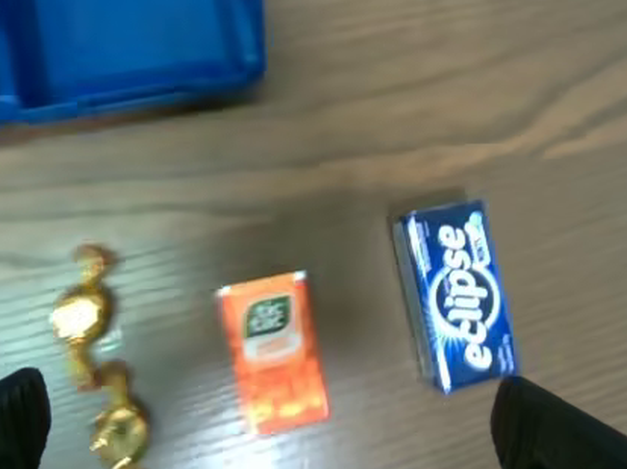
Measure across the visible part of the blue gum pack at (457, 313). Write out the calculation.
Physical size ≈ 7.7 cm
Opposite edges: (435, 206), (473, 383)
Apparent size = sqrt((473 - 435)^2 + (383 - 206)^2) = 181 px
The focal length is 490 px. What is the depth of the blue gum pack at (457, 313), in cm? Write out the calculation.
Distance = focal length * physical size / apparent size = 490 * 7.7 / 181 = 20.8 cm
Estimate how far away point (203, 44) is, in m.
0.23
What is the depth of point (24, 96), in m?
0.19
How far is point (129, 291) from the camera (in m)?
0.22
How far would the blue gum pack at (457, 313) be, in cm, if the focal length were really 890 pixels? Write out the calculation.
Distance = focal length * physical size / apparent size = 890 * 7.7 / 181 = 37.9 cm
